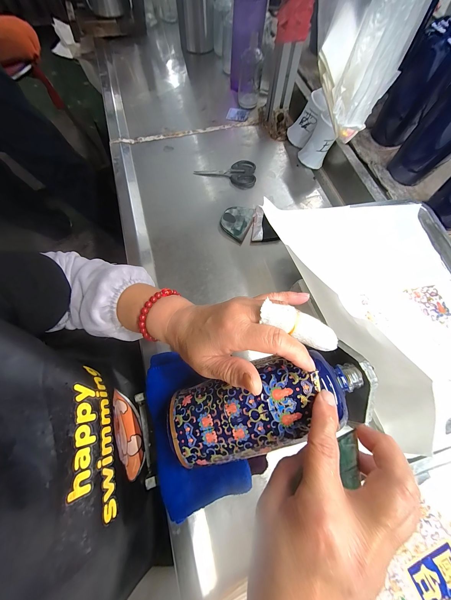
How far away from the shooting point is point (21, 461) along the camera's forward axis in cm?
15.6

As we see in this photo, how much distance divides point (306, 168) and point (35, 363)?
58.8cm

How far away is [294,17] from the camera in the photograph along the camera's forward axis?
395 millimetres

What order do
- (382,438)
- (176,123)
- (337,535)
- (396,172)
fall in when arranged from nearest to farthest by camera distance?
1. (337,535)
2. (382,438)
3. (396,172)
4. (176,123)

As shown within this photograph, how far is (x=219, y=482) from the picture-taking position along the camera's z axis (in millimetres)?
237

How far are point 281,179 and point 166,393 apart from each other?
1.591 feet

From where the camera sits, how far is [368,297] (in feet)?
1.089

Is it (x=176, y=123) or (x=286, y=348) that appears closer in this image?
(x=286, y=348)

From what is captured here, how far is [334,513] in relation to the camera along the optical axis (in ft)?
0.426

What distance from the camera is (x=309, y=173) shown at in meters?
0.501

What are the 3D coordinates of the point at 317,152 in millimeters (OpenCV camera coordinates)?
(199, -320, 482)

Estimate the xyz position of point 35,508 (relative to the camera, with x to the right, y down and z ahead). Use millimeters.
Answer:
(-128, 141, 150)

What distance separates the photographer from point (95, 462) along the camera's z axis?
0.210 m

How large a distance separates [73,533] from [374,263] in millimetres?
464

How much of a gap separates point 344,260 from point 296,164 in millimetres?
301

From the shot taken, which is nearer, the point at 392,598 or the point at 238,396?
the point at 238,396

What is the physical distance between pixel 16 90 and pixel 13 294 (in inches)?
33.26

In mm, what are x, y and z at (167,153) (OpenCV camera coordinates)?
(-135, -344, 521)

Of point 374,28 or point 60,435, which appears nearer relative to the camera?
point 60,435

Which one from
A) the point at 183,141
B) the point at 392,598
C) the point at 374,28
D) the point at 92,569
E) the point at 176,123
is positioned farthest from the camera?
the point at 176,123

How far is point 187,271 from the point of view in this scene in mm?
394

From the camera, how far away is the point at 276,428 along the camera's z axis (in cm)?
19.1

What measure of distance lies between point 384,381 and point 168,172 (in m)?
0.538
